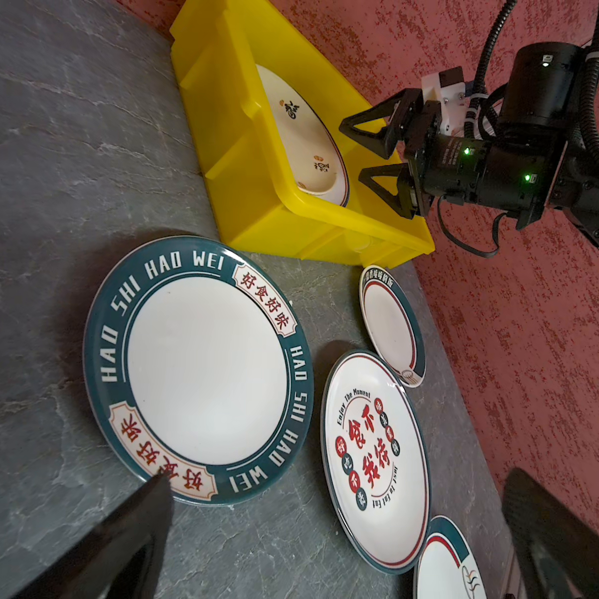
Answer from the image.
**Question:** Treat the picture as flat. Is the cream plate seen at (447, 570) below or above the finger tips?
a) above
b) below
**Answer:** b

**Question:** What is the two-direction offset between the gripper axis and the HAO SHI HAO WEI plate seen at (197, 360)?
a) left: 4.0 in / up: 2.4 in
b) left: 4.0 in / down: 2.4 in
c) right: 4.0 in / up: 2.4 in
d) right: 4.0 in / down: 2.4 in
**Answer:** b

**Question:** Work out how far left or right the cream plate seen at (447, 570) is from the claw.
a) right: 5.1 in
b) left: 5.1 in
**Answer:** a

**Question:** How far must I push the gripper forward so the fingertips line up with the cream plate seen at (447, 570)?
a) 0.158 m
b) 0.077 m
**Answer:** a

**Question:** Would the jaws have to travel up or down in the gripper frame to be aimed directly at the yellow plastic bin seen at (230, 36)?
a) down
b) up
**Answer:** b

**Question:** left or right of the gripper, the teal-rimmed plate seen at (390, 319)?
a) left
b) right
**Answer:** b

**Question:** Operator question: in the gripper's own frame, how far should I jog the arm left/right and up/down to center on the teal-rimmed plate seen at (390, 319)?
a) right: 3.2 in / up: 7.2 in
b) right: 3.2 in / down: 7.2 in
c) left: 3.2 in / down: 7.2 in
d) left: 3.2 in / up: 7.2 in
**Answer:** b

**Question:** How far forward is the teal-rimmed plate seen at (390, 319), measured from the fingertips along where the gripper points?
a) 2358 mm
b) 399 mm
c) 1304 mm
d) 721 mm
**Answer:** b

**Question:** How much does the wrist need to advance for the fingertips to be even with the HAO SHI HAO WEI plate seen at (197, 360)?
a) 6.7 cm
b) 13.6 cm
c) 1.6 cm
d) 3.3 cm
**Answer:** b

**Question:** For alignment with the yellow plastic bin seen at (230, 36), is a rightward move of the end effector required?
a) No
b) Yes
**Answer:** a

